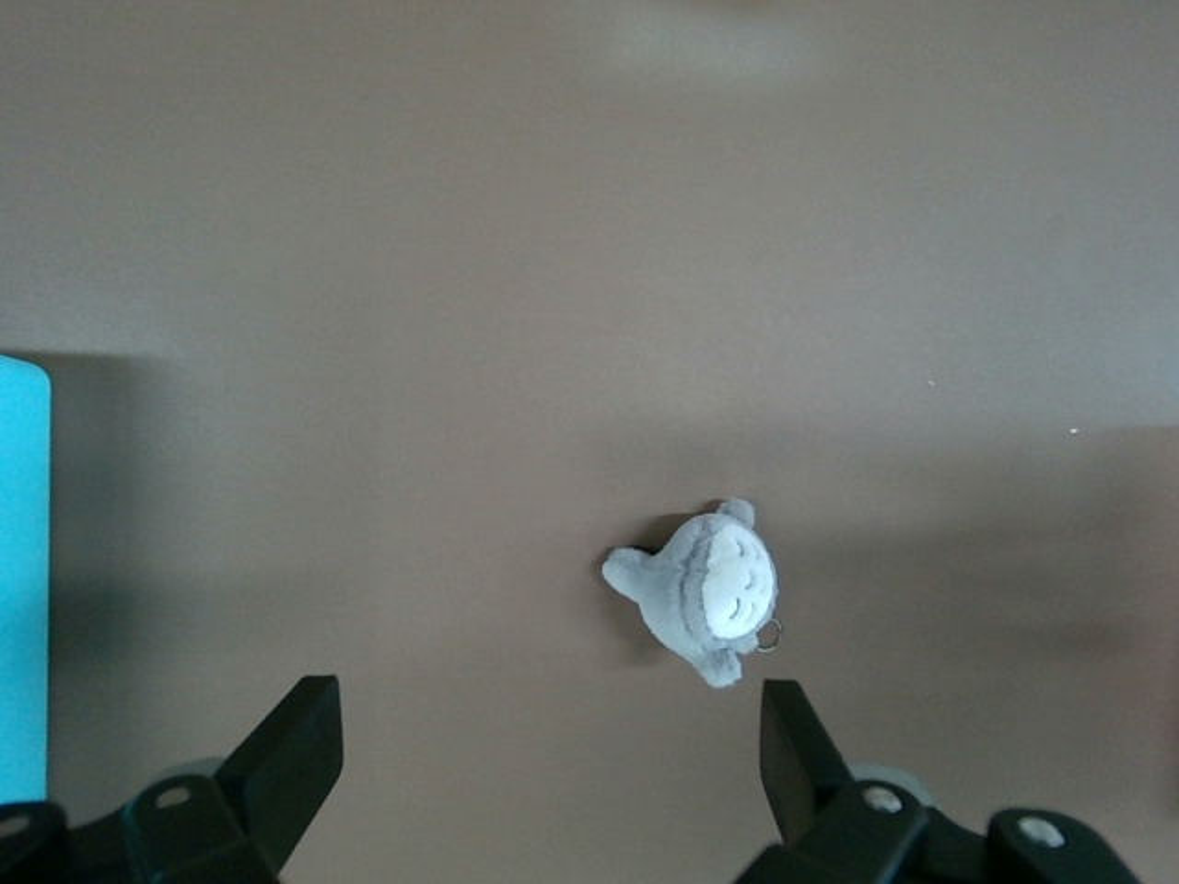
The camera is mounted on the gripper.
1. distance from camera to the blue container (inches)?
About 13.6 inches.
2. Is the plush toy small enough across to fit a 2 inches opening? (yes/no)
No.
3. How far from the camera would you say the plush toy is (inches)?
About 16.1 inches.
